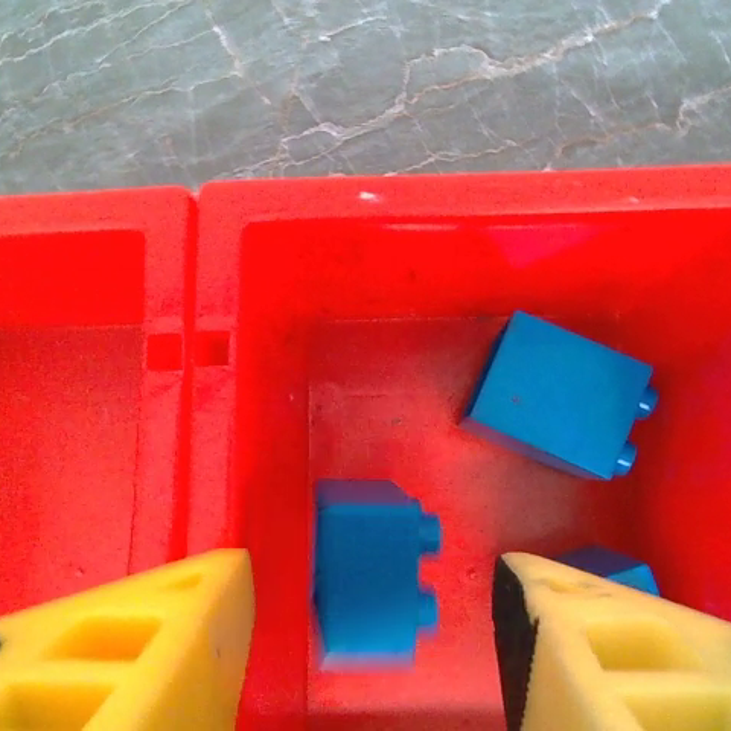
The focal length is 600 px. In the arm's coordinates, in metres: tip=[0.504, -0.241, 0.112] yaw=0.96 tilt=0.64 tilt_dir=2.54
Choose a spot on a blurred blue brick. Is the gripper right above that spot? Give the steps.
Blurred blue brick: at (367, 594)
Where the gripper would land: (372, 557)
Offset right in the picture ≈ -0.001 m
Offset up in the picture ≈ -0.008 m
Picture right, in the arm's axes = (cos(yaw), sin(yaw)) = (cos(0.96), sin(0.96)) = (0.574, 0.819)
Picture up, in the arm's axes = (-sin(yaw), cos(yaw)) = (-0.819, 0.574)
Move = offset right · picture right + offset up · picture up = -0.001 · (0.574, 0.819) + (-0.008) · (-0.819, 0.574) = (0.006, -0.005) m
Target = tip + move = (0.504, -0.241) + (0.006, -0.005) = (0.510, -0.246) m
Distance to move = √(0.006² + (-0.005)²) = 0.008 m
Lined up (within 0.02 m)? 0.008 < 0.02, so yes
